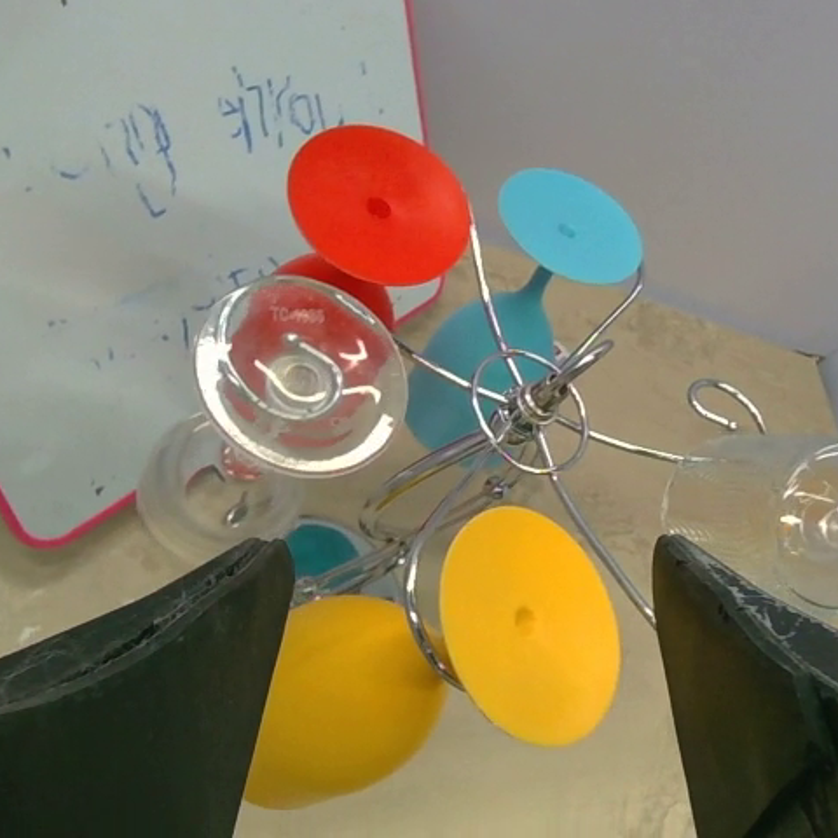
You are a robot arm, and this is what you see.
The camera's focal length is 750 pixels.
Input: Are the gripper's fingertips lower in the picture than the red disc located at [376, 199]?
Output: Yes.
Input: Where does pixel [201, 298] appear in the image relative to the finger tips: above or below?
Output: In the image, pixel [201, 298] is above the finger tips.
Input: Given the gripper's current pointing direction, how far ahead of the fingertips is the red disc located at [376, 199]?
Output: That'd be 18.8 cm.
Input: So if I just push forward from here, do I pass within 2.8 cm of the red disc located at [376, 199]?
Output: No
